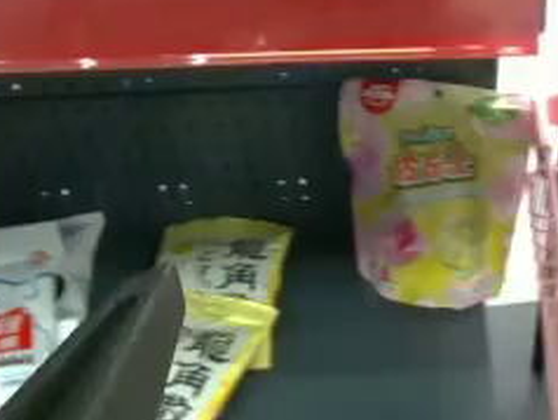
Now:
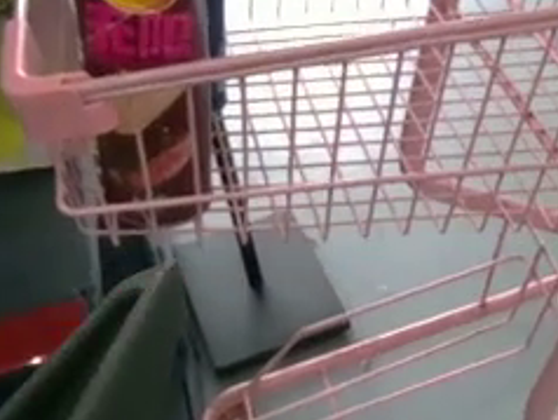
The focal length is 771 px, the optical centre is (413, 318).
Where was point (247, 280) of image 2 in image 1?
[531, 364]
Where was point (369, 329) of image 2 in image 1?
out of view
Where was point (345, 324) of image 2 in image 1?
out of view
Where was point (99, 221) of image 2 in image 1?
out of view
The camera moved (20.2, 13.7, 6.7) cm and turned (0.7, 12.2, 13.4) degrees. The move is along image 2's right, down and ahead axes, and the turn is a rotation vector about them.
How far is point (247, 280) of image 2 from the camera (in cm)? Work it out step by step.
Same point in image 1: (531, 364)
Lens distortion: small
With the camera's turn undone = (531, 364) rotated by (-0.7, -12.2, -13.4) degrees = (376, 364)
Parallax in x = 376 - 247 = 129 px
Pixels from centre = 376 - 413 = -37 px
Depth = (focal length * move right - pixels from centre * move ahead) / parallax = (771 * 20.2 - (-37) * 6.7) / 129 = (15574.2 - (-247.9)) / 129 = 15822.1 / 129 = 122.7 cm
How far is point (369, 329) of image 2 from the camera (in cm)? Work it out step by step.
Same point in image 1: out of view, so can't triangulate
Depth by eye: about 121.3 cm
